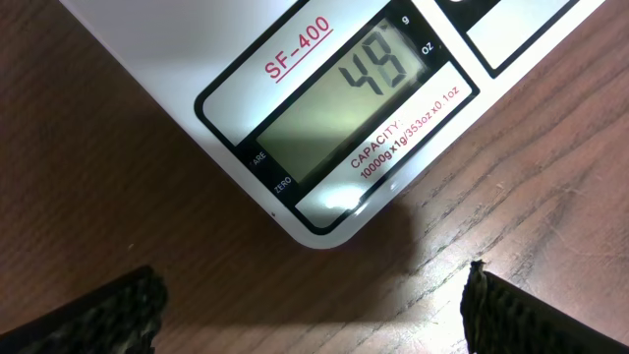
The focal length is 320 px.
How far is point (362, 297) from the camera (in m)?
0.119
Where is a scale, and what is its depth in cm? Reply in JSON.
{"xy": [324, 91], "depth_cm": 9.4}
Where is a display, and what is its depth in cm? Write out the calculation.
Position in the image: (380, 67)
Opposite edges: (277, 161), (408, 41)
Size in pixels = sqrt((408 - 277)^2 + (161 - 41)^2) = 178 px
Physical size ≈ 5.3 cm
Depth = focal length * physical size / size in pixels = 320 * 5.3 / 178 = 9.5 cm
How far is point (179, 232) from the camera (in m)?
0.115
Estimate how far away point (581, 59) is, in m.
0.116
